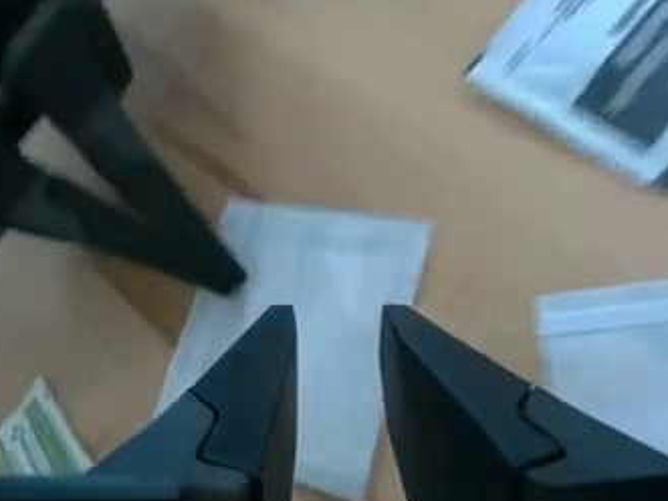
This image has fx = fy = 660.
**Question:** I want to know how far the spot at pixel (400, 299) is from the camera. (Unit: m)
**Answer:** Approximately 0.156 meters.

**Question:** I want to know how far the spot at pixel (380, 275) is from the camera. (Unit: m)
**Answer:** Approximately 0.160 meters.

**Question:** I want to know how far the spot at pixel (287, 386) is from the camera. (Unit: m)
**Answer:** Approximately 0.081 meters.

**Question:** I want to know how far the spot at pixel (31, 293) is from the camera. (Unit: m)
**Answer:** Approximately 0.198 meters.

